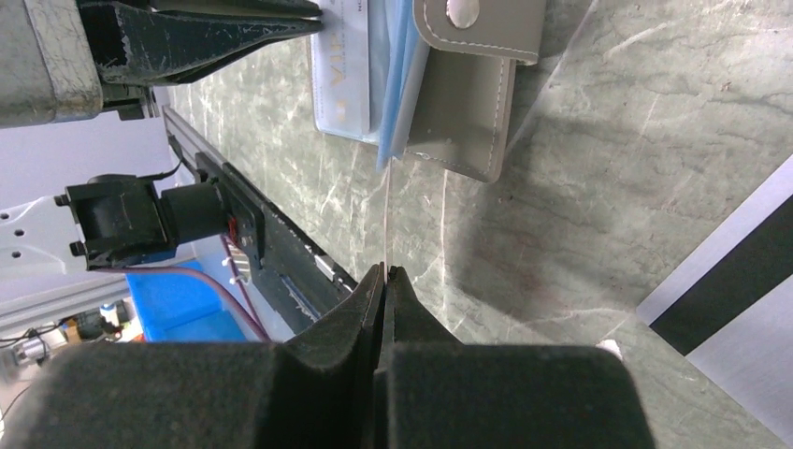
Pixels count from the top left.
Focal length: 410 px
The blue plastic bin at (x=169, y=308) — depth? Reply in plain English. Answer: 62.0 cm, roughly.
